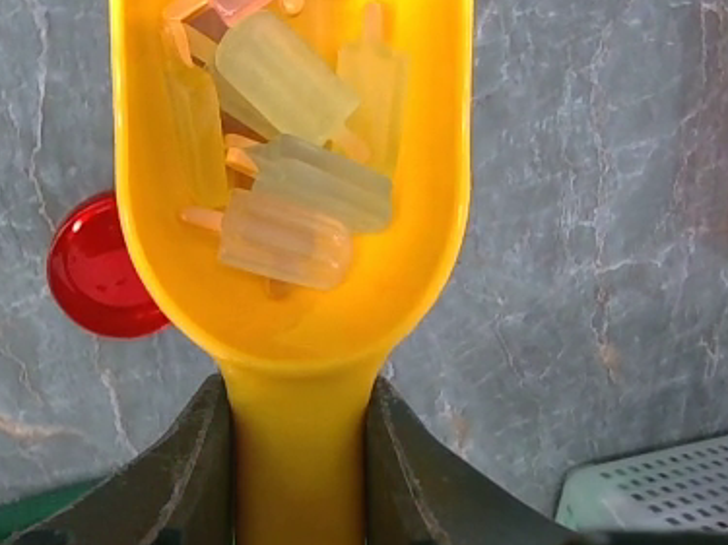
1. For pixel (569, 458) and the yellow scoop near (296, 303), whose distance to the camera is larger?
Pixel (569, 458).
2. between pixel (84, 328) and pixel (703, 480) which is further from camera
Pixel (703, 480).
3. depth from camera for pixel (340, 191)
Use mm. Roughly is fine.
136mm.
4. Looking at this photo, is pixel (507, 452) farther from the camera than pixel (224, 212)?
Yes.
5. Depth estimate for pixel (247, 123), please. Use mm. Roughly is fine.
138mm.
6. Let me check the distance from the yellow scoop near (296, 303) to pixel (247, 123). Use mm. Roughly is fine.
35mm.
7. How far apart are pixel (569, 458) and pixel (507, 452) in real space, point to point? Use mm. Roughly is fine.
52mm.
